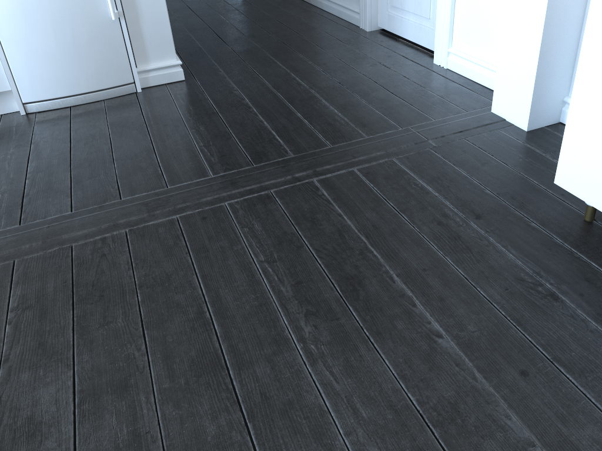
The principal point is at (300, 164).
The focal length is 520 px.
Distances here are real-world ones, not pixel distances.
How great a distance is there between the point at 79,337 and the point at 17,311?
0.79 ft

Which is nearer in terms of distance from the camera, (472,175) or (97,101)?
(472,175)

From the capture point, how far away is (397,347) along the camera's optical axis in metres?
1.25

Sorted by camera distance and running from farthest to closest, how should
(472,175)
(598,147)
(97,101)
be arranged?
1. (97,101)
2. (472,175)
3. (598,147)

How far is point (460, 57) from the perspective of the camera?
2779mm

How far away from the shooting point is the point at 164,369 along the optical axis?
125cm

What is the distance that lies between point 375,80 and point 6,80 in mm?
1917

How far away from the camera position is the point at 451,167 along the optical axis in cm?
197

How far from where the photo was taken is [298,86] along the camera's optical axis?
281cm

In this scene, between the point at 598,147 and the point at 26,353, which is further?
the point at 598,147

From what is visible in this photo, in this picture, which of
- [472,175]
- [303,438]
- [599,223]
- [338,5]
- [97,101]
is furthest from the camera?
[338,5]

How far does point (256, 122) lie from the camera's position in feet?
8.03

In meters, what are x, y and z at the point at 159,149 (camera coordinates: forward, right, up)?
(2.27, -0.62, 0.06)

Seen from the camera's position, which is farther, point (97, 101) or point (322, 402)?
point (97, 101)

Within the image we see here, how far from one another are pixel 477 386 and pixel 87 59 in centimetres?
241

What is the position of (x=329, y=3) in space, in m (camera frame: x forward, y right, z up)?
(4.16, 0.23, 1.29)

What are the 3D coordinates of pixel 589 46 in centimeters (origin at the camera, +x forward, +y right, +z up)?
(137, 77, 31)

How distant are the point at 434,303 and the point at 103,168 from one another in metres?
1.45

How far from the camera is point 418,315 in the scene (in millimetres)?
1341

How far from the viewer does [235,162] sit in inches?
83.5

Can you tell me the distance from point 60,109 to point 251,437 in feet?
7.30

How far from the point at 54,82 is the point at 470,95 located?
2.13 metres

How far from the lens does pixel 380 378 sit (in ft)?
3.88
